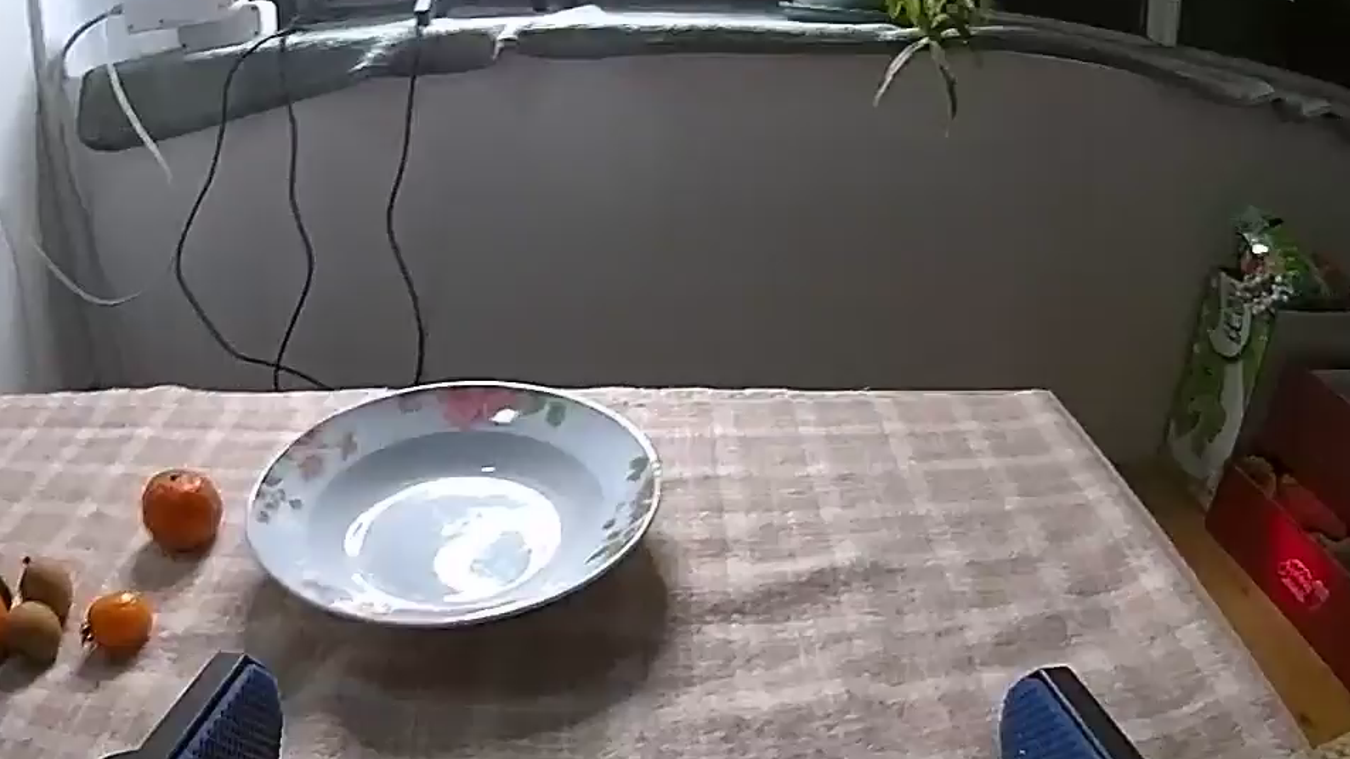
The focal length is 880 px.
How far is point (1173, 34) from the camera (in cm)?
133.9
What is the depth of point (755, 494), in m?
0.418
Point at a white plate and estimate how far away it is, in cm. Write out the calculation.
Pixel: (452, 500)
Endpoints: (247, 527), (658, 481)
Apparent span = √((658 − 247)² + (527 − 481)²) = 414 px
Physical span ≈ 17.6 cm
Distance = focal length × physical span ÷ apparent span = 880 × 17.6 ÷ 414 = 37.4 cm
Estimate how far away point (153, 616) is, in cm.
32.9
